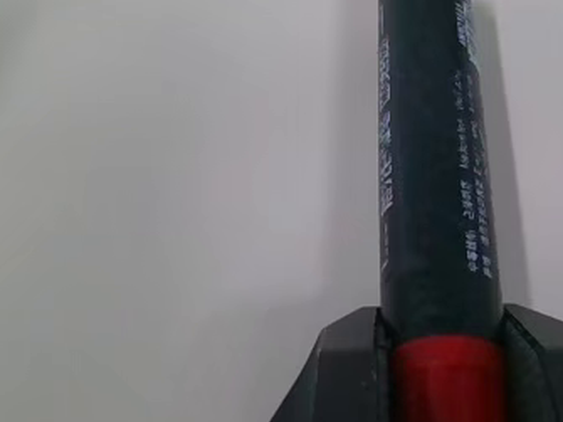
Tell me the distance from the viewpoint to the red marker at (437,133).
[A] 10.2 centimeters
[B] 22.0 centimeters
[A] 10.2 centimeters
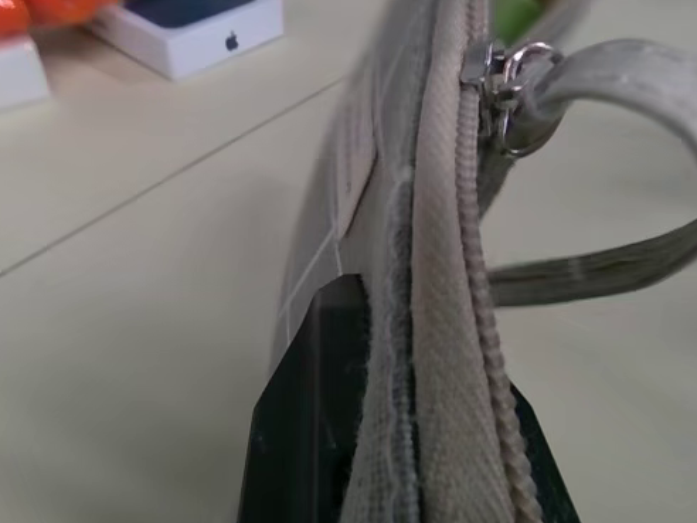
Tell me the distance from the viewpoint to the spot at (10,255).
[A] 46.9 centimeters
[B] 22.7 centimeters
[B] 22.7 centimeters
